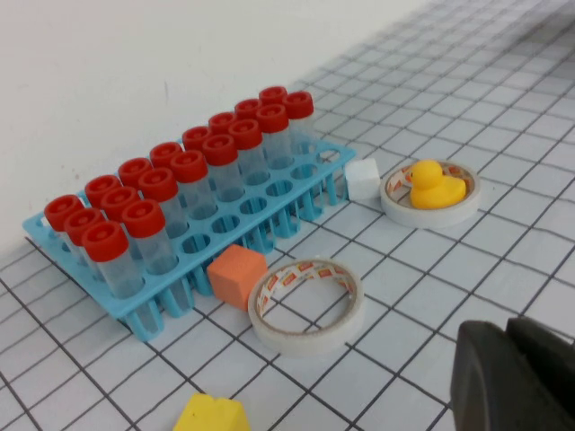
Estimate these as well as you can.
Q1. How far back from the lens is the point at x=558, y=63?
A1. 0.729 m

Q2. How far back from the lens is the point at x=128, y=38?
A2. 0.614 m

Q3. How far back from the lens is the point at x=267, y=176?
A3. 0.516 m

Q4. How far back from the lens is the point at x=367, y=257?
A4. 0.481 m

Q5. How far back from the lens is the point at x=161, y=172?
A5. 0.445 m

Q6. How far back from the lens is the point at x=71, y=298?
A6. 0.505 m

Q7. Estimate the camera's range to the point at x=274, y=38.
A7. 0.778 m

